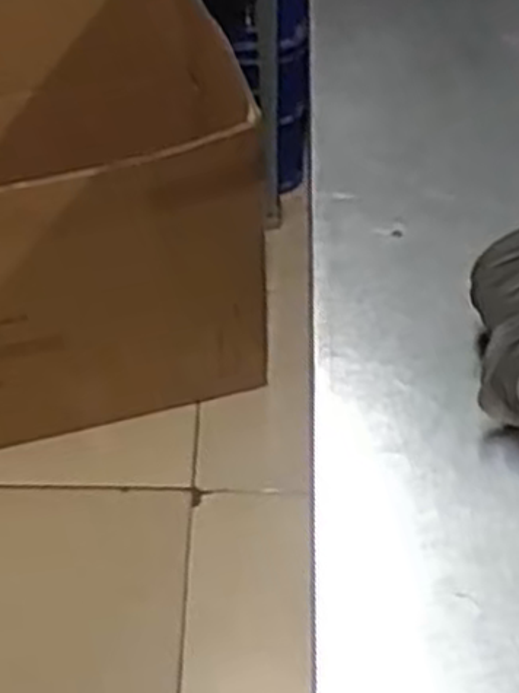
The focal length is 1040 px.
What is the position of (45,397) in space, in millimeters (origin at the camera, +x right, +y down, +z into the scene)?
(-303, 73, 1476)

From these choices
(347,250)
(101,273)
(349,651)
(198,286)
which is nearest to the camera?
(349,651)

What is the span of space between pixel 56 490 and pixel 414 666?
1.027 metres

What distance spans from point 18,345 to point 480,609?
0.941m

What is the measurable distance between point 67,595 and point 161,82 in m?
0.742

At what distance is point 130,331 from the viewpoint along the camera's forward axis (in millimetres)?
1434

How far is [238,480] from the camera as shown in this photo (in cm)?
151.6

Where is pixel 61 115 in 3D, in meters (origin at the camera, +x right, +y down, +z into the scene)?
(-0.295, -0.342, 1.579)

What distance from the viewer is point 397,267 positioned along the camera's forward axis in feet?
2.451

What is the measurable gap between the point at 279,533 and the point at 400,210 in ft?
2.545

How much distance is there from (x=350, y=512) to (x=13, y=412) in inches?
38.08

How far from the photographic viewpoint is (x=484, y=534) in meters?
0.599

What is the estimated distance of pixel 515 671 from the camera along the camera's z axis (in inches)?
21.52

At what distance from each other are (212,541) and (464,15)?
2.682ft

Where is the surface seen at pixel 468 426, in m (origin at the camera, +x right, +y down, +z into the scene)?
(0.131, 0.050, 0.647)

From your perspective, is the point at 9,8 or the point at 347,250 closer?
the point at 347,250

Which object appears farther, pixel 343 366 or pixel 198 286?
pixel 198 286

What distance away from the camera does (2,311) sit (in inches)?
52.29

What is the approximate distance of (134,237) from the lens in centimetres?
131.3

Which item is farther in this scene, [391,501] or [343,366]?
[343,366]

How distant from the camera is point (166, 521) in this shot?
1.480 metres

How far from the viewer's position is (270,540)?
1448 mm

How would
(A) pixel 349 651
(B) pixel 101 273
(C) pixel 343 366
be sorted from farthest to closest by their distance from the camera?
(B) pixel 101 273
(C) pixel 343 366
(A) pixel 349 651
